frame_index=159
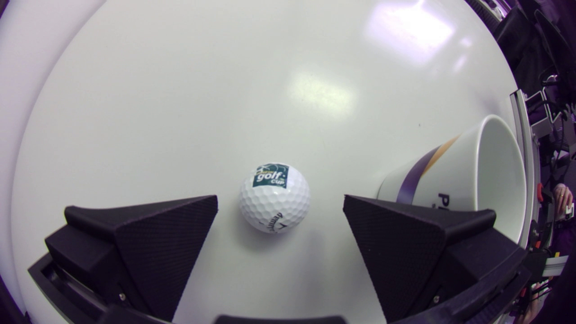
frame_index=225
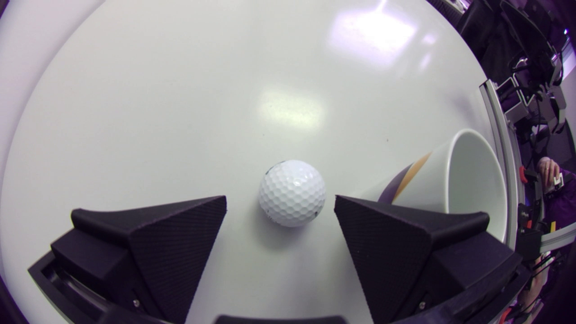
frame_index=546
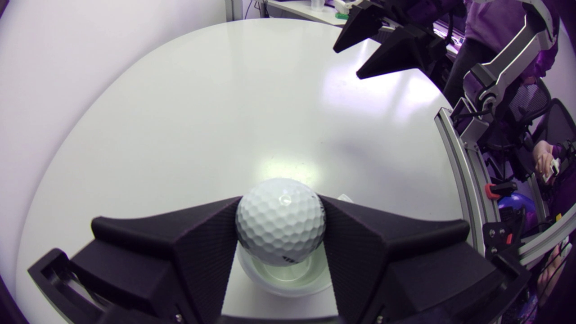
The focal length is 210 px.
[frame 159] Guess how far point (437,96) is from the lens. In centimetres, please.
18.0

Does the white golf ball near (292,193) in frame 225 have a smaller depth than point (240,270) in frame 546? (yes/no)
yes

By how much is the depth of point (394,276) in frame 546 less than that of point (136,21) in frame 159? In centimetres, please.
14.5

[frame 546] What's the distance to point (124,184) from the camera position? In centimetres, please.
25.0

